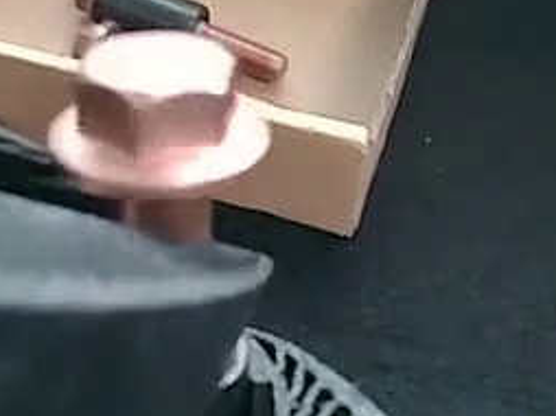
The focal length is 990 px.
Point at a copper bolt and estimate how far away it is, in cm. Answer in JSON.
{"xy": [156, 128], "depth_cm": 8.4}
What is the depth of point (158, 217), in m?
0.089
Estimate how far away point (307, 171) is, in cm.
26.9
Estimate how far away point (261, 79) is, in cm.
32.7
